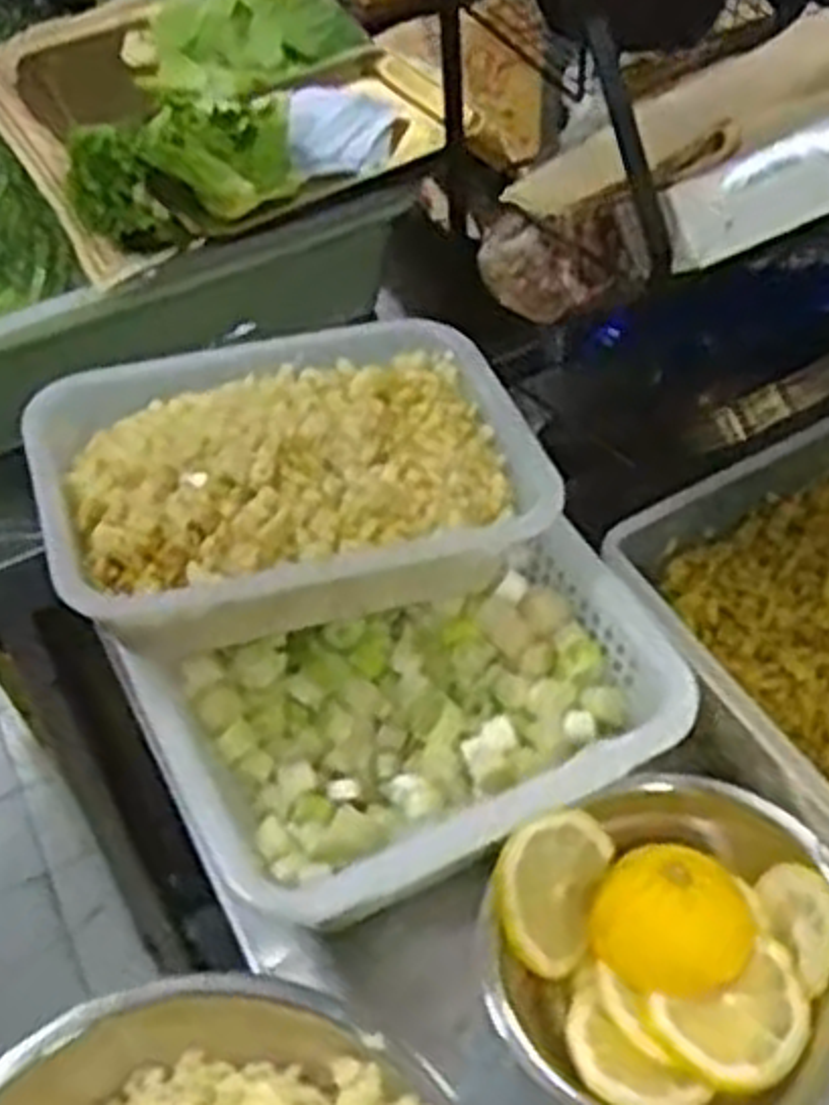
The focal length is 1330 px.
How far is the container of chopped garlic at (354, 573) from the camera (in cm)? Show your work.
Endpoints: (43, 550), (543, 448)
Physical size ≈ 26.8 cm
Size in pixels = √((543 − 43)² + (550 − 448)²) = 510 px
Distance from the camera = focal length × physical size ÷ size in pixels = 1330 × 26.8 ÷ 510 = 69.9 cm
